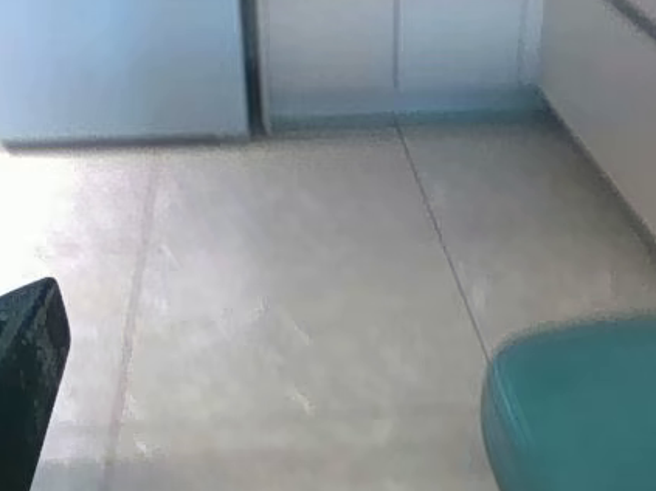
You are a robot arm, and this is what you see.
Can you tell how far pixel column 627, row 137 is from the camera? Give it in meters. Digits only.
1.97
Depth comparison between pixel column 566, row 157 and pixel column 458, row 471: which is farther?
pixel column 566, row 157
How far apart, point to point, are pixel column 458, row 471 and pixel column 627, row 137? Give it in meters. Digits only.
0.87
